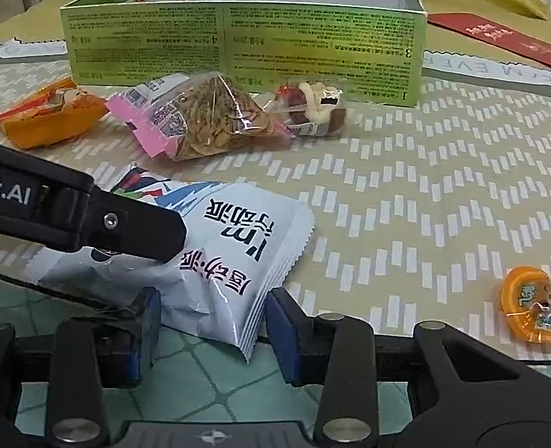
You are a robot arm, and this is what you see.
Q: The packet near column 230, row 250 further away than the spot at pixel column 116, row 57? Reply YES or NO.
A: NO
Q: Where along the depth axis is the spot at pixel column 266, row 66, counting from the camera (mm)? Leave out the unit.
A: 315
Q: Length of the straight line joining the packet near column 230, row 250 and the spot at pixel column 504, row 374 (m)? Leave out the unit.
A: 0.104
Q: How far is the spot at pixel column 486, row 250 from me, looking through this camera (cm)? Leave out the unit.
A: 20.1
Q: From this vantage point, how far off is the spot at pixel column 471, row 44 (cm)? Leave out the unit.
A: 44.8
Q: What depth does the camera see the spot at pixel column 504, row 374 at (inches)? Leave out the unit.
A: 2.9
